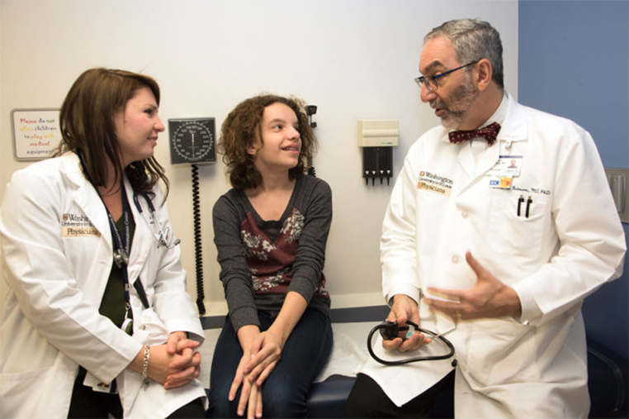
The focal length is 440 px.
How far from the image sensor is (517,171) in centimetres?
130

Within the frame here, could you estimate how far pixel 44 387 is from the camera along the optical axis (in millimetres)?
1227

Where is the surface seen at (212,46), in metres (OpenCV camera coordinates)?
(-0.47, -0.76, 2.05)

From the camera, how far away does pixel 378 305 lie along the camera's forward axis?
2.24 meters

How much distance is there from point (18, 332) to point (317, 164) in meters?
1.39

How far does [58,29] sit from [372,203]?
167 cm

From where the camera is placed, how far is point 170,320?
4.72ft

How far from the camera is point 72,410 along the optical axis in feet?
4.13

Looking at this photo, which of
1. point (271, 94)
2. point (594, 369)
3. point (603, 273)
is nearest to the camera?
point (603, 273)

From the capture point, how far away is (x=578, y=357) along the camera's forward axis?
4.24 feet

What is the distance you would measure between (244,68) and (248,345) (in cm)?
129

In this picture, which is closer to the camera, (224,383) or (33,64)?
(224,383)

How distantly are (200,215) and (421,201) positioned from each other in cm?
113

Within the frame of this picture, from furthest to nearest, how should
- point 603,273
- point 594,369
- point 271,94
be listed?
point 271,94 → point 594,369 → point 603,273

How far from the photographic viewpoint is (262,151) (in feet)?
5.82

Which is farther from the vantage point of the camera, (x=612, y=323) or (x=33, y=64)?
(x=33, y=64)

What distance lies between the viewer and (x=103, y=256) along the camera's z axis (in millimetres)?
1314

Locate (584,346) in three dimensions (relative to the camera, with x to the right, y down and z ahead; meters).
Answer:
(0.81, 0.41, 1.32)

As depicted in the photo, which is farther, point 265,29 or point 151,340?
point 265,29

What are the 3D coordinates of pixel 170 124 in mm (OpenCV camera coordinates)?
(-661, -390, 2027)

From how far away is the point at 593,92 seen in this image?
1.70 meters

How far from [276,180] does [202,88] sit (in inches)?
24.9

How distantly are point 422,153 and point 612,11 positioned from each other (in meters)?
0.86
